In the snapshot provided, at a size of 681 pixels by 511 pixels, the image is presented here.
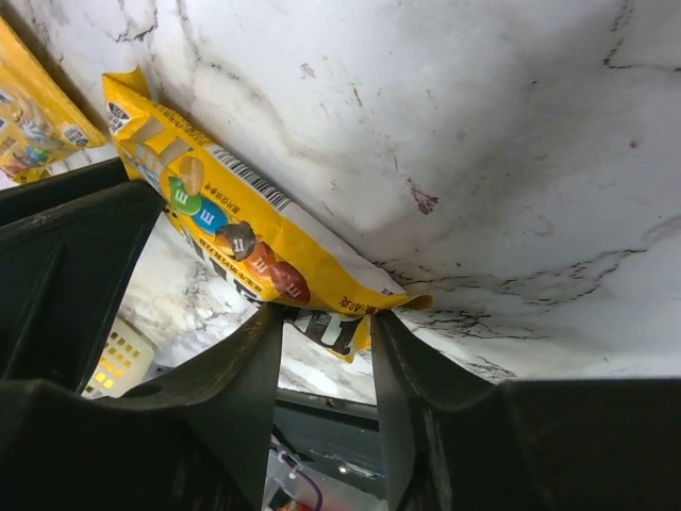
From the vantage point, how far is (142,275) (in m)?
0.309

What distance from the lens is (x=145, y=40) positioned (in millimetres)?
124

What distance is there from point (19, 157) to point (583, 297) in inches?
9.82

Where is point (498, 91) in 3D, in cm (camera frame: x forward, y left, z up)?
(7.9, -3.0, 3.2)

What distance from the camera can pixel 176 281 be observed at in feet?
0.898

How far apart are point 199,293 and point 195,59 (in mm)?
173

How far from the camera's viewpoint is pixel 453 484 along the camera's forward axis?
5.3cm

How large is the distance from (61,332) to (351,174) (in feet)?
0.376

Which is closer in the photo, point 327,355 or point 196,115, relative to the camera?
point 196,115

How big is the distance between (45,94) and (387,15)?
0.499ft

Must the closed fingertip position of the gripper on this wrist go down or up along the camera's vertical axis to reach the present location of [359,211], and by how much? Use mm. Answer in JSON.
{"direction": "up", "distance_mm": 33}

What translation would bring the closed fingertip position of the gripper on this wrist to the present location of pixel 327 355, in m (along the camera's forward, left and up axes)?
(0.070, 0.002, -0.031)

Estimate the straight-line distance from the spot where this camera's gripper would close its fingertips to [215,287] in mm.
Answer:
114

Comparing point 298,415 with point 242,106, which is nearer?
point 242,106

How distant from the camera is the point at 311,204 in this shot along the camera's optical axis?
0.445 feet

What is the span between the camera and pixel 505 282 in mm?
113

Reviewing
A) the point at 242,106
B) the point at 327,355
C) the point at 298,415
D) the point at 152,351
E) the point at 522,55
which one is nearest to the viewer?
the point at 522,55

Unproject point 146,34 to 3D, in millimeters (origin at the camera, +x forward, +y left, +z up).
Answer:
(122, 58, 66)

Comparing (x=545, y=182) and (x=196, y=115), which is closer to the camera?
(x=545, y=182)

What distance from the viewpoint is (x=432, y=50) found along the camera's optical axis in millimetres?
80

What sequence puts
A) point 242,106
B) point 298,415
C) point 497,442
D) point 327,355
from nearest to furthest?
point 497,442, point 242,106, point 327,355, point 298,415

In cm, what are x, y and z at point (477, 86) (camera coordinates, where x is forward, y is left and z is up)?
(8.1, -2.6, 3.3)

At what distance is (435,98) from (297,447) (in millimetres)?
421

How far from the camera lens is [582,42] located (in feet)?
0.218

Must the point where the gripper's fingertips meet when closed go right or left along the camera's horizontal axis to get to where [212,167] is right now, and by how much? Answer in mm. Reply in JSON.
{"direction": "left", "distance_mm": 34}

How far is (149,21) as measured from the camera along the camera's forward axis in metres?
0.117
